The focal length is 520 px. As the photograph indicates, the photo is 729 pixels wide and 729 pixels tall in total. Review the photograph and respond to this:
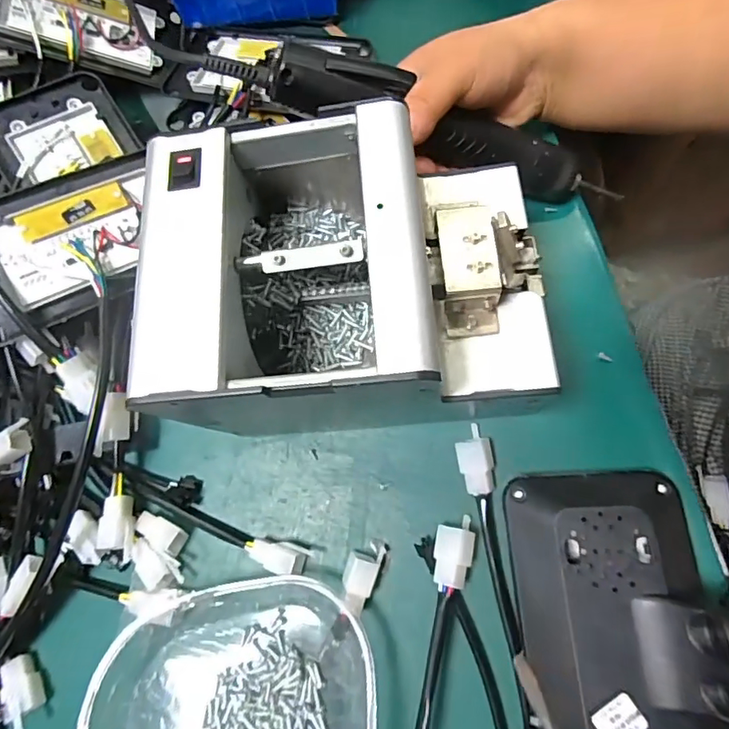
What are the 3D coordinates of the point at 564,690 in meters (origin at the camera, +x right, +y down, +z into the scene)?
(0.095, 0.153, 0.271)

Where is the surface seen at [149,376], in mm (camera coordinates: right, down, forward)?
(-84, 3, 201)

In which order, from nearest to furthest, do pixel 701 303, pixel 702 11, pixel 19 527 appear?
pixel 702 11 < pixel 19 527 < pixel 701 303

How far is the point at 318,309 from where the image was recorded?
282 mm

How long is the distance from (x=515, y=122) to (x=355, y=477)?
0.245 m

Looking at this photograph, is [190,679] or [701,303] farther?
[701,303]

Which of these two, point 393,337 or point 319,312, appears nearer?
point 393,337

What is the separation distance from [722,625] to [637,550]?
4.1cm

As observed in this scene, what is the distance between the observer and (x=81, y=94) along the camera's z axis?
347 millimetres

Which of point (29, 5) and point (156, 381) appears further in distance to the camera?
point (29, 5)

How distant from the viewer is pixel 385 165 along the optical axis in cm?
20.6

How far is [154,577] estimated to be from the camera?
0.314 meters

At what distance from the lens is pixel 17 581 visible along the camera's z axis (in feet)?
1.021

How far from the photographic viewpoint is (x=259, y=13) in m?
0.400

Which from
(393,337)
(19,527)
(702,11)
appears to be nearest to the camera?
(393,337)

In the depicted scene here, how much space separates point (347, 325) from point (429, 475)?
0.108m

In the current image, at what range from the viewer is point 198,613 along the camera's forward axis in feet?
1.026

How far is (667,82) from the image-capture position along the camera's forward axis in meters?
0.302

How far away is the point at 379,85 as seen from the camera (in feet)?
0.905

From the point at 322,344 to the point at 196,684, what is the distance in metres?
0.199

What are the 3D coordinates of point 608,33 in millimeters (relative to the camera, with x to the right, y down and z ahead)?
(142, -194, 283)

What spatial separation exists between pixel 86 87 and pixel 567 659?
1.520ft

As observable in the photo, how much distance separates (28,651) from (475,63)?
433 mm
